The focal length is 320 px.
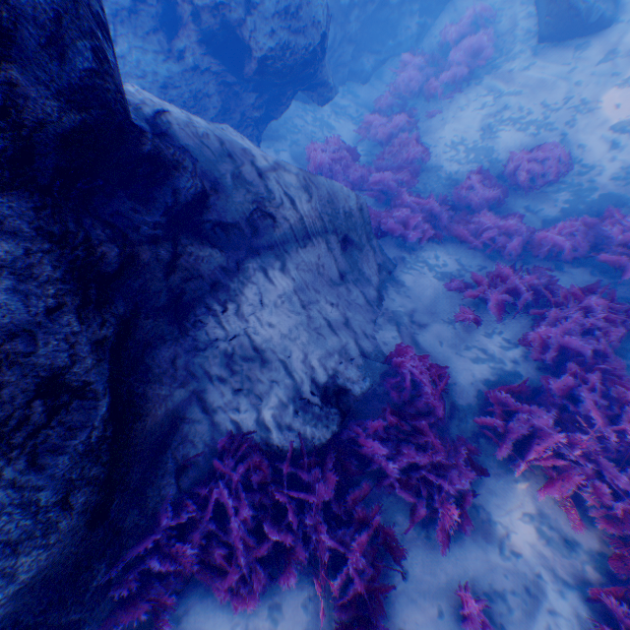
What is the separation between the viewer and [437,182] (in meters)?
8.88

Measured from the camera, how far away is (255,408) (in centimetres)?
418

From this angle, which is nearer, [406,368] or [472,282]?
[406,368]

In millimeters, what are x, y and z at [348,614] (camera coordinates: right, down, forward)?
(352, 3106, 3264)

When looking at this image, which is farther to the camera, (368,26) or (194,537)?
(368,26)

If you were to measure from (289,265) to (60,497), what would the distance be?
374 centimetres

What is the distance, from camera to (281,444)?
400cm

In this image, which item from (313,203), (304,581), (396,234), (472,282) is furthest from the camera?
(396,234)

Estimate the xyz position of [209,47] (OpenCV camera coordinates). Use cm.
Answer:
(-262, -661, 779)

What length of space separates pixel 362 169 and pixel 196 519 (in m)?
8.60

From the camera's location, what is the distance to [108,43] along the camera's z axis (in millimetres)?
2846

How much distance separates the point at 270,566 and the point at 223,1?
10.3m

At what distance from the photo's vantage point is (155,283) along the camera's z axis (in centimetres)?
369

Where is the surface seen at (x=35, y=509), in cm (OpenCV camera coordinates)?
(-196, 137, 221)

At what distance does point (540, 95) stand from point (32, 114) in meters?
11.2

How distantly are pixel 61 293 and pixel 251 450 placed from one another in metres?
2.63

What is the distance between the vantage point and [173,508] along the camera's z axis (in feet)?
11.1

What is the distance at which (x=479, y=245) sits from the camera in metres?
7.21

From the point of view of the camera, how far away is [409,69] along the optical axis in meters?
10.8

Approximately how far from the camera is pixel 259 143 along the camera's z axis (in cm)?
970

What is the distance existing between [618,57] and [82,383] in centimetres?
1269

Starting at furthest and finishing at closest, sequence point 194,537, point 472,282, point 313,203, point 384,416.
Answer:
point 472,282
point 313,203
point 384,416
point 194,537
